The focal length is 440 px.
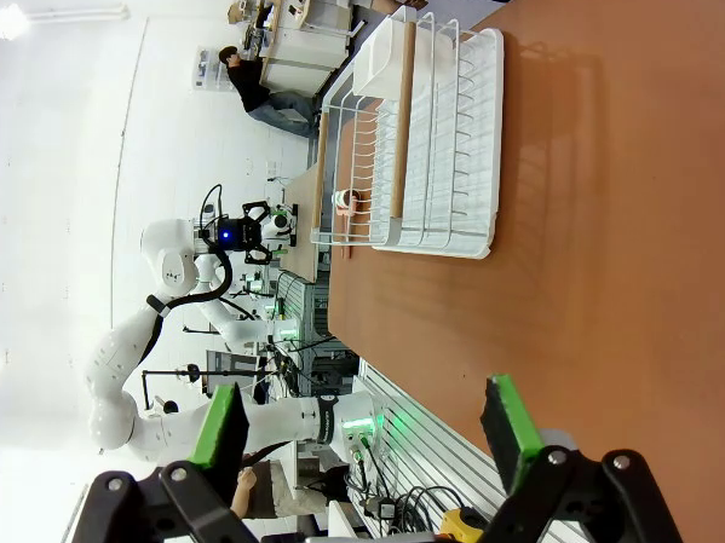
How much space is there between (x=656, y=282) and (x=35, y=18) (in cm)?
498.6

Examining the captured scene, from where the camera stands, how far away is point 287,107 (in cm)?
391.2

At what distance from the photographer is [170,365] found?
3.894 meters

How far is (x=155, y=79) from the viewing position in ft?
11.409

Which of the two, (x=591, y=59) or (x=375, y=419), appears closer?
(x=591, y=59)

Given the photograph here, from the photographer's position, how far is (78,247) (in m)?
3.417

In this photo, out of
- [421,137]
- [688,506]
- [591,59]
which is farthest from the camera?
[421,137]

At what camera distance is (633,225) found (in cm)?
33.8

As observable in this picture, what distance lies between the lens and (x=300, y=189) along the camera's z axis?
94.25 inches

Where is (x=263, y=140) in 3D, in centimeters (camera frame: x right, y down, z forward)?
(-93.8, -123.4, 394.6)

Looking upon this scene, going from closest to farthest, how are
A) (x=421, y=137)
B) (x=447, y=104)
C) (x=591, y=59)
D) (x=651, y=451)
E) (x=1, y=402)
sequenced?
1. (x=651, y=451)
2. (x=591, y=59)
3. (x=447, y=104)
4. (x=421, y=137)
5. (x=1, y=402)

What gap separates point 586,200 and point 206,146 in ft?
12.794

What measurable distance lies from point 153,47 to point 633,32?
4258 mm

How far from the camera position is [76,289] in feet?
11.330

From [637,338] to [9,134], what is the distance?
468.3cm

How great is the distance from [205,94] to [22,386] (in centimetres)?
336.4

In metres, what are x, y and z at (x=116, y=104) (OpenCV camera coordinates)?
(-2.254, -1.539, 3.383)

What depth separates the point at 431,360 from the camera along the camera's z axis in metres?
0.691

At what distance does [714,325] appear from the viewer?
0.252 meters

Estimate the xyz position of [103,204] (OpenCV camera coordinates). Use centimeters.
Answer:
(-234.7, -61.3, 346.8)

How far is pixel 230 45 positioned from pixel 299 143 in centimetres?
120.3

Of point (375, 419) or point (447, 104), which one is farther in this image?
point (375, 419)

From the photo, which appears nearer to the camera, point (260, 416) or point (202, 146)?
point (260, 416)
